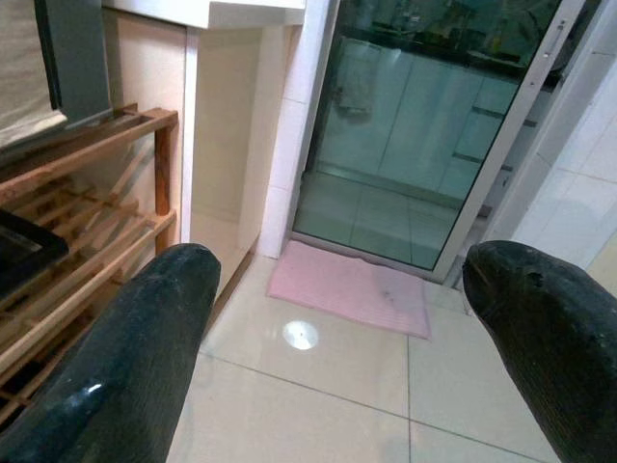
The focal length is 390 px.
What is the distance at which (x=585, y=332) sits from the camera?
63 millimetres

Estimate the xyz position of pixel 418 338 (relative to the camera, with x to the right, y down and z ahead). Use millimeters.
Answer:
(311, 315, 1095)

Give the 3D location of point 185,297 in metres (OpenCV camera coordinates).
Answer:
(-0.025, 0.014, 0.078)

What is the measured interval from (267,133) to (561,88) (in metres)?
0.729

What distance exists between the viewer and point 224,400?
83.2 centimetres

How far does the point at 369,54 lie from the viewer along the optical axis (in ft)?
3.646

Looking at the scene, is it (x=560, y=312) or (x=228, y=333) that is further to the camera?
(x=228, y=333)

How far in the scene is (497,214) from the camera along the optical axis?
44.42 inches

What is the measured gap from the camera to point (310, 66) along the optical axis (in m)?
0.950

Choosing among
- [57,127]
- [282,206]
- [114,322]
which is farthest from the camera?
[282,206]

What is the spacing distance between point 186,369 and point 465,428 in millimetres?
994

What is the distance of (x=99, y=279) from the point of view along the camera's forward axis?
53.1 cm

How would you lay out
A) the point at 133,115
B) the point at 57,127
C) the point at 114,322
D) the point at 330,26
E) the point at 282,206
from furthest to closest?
the point at 282,206 > the point at 330,26 > the point at 133,115 > the point at 57,127 > the point at 114,322

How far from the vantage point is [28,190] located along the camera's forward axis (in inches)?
14.12

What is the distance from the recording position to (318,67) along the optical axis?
3.179 ft

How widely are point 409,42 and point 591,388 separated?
1166mm

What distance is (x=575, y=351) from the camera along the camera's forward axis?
6.5 centimetres

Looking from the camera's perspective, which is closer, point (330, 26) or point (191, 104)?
point (191, 104)

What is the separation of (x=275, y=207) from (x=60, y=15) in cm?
81.3

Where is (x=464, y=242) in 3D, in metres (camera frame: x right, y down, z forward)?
(0.491, 0.048, 1.224)

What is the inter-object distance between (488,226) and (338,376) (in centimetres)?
63.7

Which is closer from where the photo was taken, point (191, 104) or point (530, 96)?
point (191, 104)
